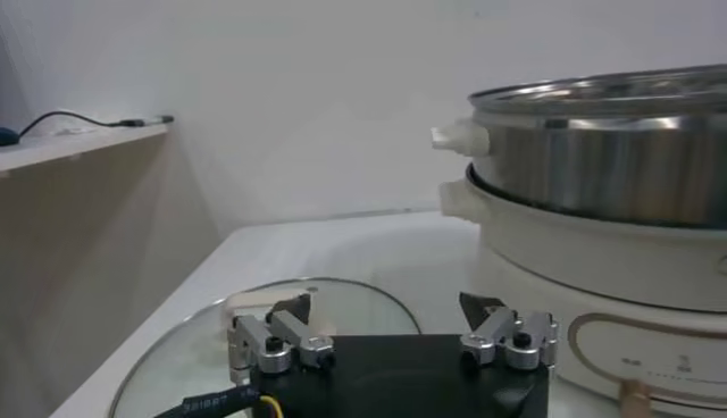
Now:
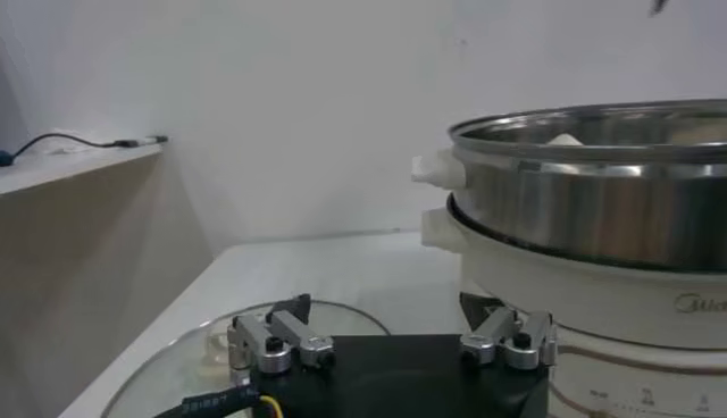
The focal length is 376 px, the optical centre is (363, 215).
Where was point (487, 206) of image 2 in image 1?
[514, 171]
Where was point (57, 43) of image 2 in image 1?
[59, 20]
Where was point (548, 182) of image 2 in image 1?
[576, 140]
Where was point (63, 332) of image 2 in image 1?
[73, 315]
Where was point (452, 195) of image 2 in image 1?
[472, 166]
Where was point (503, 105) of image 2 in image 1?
[517, 80]
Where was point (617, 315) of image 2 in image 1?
[653, 279]
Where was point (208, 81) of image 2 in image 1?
[214, 58]
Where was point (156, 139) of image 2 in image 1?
[162, 119]
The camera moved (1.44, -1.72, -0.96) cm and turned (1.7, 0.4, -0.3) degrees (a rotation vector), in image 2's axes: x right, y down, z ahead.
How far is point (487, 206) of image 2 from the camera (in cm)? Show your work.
Match in image 1: (514, 171)
Lens distortion: small
Corrected for the turn = (514, 171) rotated by (-1.7, -0.4, 0.3) degrees = (511, 183)
Parallax in x = 511 - 487 = 24 px
Pixels from centre = 511 - 363 = 148 px
Depth = (focal length * move right - pixels from centre * move ahead) / parallax = (376 * 1.44 - 148 * (-0.96)) / 24 = (541.44 - (-142.08)) / 24 = 683.52 / 24 = 28.5 cm
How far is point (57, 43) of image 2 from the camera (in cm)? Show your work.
Match in image 1: (59, 20)
Lens distortion: small
Corrected for the turn = (59, 20) rotated by (-1.7, -0.4, 0.3) degrees = (60, 31)
Parallax in y = 31 - 43 = -12 px
Pixels from centre = 31 - 215 = -184 px
Depth = (focal length * move down - pixels from centre * move ahead) / parallax = (376 * (-1.72) - (-184) * (-0.96)) / (-12) = (-646.72 - 176.64) / (-12) = -823.36 / (-12) = 68.6 cm
